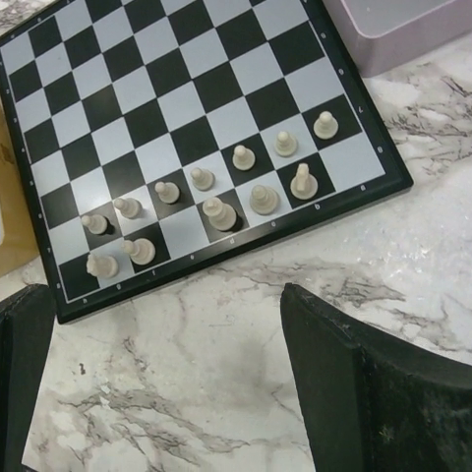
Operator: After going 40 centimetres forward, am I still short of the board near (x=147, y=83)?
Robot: No.
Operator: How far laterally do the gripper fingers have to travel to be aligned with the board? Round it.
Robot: Left by 2 centimetres.
